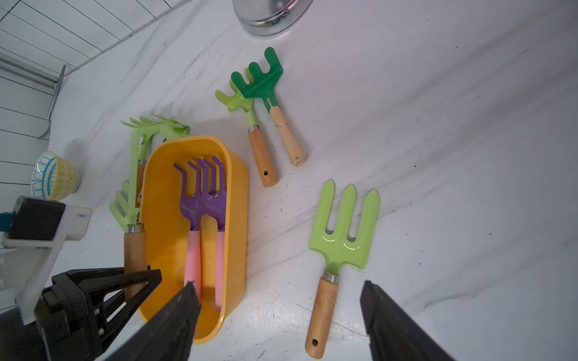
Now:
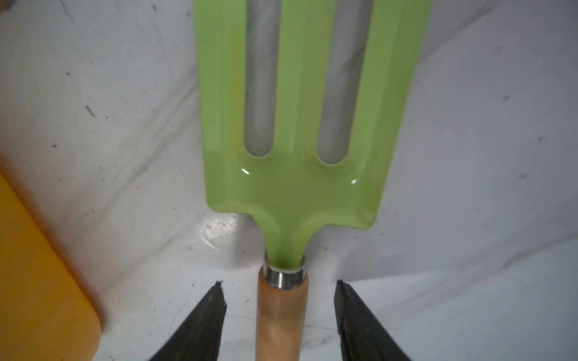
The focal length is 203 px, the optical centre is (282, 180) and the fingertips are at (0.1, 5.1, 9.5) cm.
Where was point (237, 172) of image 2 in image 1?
[321, 237]
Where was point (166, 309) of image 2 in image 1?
[272, 294]
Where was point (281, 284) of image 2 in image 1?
[330, 279]
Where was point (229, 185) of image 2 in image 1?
[317, 241]
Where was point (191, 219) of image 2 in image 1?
[299, 252]
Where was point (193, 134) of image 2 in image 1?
[309, 223]
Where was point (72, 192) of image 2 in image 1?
[262, 232]
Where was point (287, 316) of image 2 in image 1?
[328, 292]
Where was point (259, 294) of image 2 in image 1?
[319, 285]
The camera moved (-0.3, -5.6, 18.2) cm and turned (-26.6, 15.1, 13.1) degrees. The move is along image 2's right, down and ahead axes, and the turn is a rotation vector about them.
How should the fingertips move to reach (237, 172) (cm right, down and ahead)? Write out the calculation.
Match in image 1: (321, 237)
Lens distortion: small, but non-square pixels can throw off triangulation
Depth by eye ≈ 7.6 cm
Right of the camera = (x - centre x) * depth / focal length = (237 - 282) * 7.6 / 203 = -1.7 cm
Down from the camera = (y - centre y) * depth / focal length = (172 - 180) * 7.6 / 203 = -0.3 cm
Offset = (right, down, depth) - fingertips = (-1.7, -0.3, 7.6) - (0.1, 5.1, 9.5) = (-1.8, -5.4, -1.9) cm
Between the fingers? no
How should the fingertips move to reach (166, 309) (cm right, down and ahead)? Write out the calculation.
Match in image 1: (272, 294)
Lens distortion: small
Without the rotation = (272, 294) rotated by (26.6, -15.1, -13.1) degrees = (235, 197)
Parallax in y = 197 - 309 = -112 px
Pixels from centre = 197 - 180 = 17 px
Depth = (focal length * move down - pixels from centre * move ahead) / parallax = (203 * (-5.6) - 17 * 18.2) / (-112) = (-1136.8 - 309.4) / (-112) = -1446.2 / (-112) = 12.9 cm
Right of the camera ≈ -7.4 cm
Down from the camera ≈ 7.7 cm
Offset = (right, down, depth) - fingertips = (-7.4, 7.7, 12.9) - (0.1, 5.1, 9.5) = (-7.5, 2.6, 3.4) cm
Between the fingers? no
